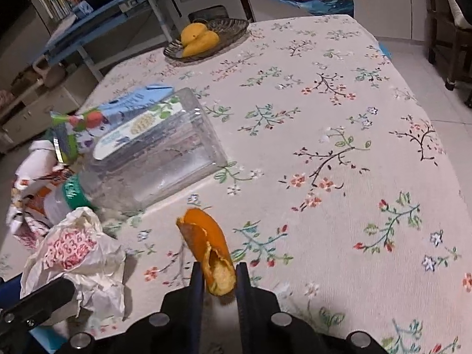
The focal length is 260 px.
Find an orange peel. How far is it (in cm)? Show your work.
Location: (203, 234)
Edges: (194, 257), (226, 242)
Size in pixels = √((226 - 194)² + (257 - 242)²) = 35 px
Real size ≈ 1.8 cm
Depth = focal length · real size / size in pixels = 260 · 1.8 / 35 = 13.4 cm
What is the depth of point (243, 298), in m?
0.089
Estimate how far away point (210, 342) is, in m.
0.126
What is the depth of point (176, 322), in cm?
7.7
